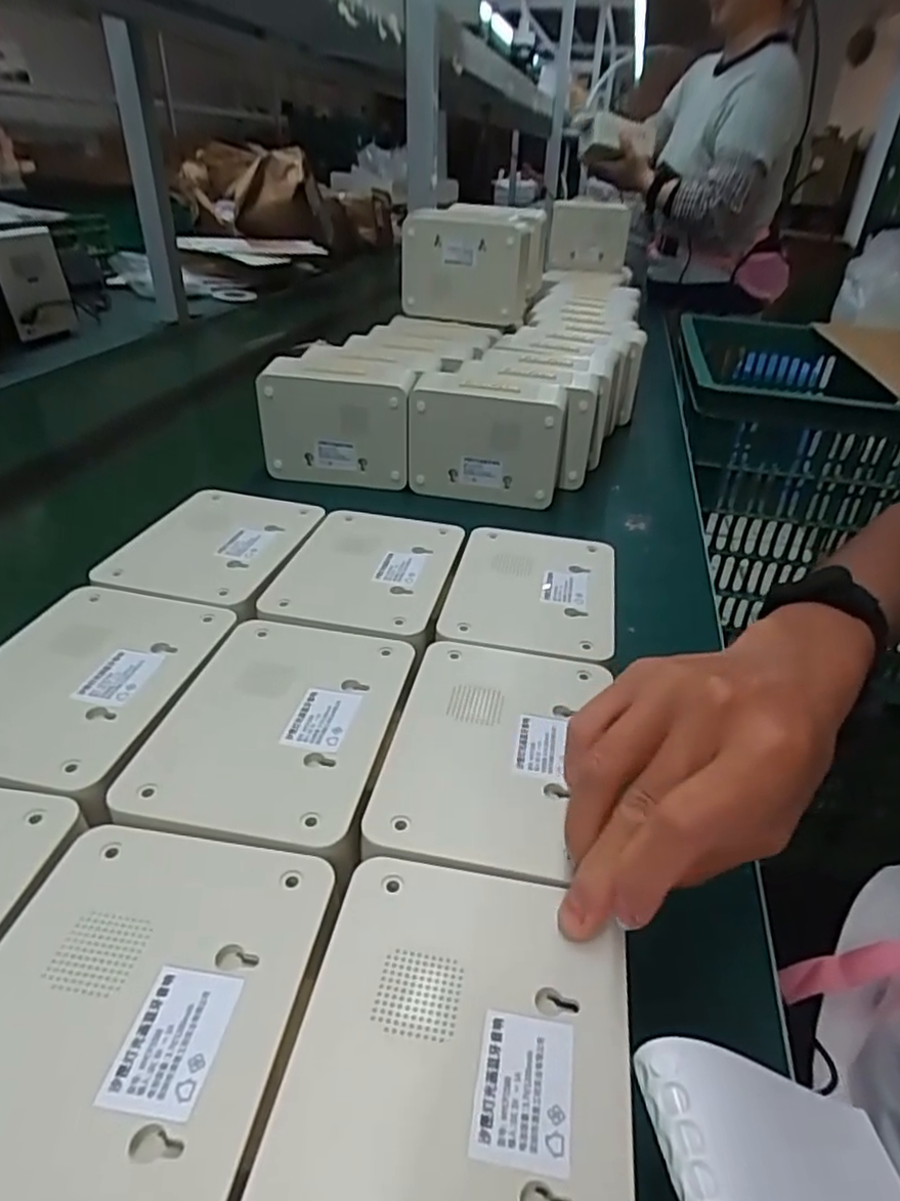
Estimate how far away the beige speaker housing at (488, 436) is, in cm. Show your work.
Endpoints: (407, 433), (563, 433)
Actual size ≈ 14.8 cm
Apparent size = 563 − 407 = 156 px
Focal length ≈ 670 px
Distance = focal length × actual size ÷ apparent size = 670 × 14.8 ÷ 156 = 63.6 cm
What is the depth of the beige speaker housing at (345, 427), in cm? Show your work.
Endpoints: (256, 378), (416, 378)
Actual size ≈ 15.5 cm
Apparent size = 416 − 256 = 160 px
Distance = focal length × actual size ÷ apparent size = 670 × 15.5 ÷ 160 = 64.9 cm
